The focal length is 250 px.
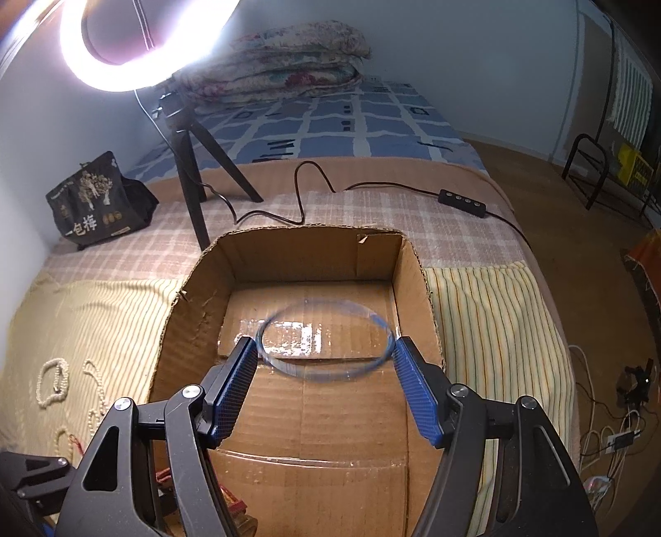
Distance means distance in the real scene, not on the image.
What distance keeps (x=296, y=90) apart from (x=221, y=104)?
0.31 meters

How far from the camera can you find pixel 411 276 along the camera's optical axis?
0.18 metres

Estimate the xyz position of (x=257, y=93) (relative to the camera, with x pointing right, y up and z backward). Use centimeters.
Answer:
(-25.8, 69.9, -77.2)

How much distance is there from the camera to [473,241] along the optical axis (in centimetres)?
26.2

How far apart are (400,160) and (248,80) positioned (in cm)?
76.6

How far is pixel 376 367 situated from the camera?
0.598ft

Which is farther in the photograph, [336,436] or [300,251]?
[300,251]

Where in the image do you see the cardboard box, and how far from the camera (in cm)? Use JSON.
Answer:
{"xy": [417, 285], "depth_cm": 16.7}

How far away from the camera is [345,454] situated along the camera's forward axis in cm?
14.5

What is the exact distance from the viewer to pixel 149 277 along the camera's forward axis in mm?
267

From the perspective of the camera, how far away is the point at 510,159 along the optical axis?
108.9 cm

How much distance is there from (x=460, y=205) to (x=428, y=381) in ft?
0.96

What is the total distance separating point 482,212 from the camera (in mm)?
285

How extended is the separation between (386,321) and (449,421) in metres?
0.14

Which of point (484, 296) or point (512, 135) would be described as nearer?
point (484, 296)

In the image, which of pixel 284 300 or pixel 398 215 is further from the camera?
pixel 398 215

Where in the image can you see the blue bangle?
(326, 341)

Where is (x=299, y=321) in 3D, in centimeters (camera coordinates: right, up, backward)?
(-2.1, -3.9, -21.1)

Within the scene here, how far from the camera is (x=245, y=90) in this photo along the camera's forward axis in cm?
75.7
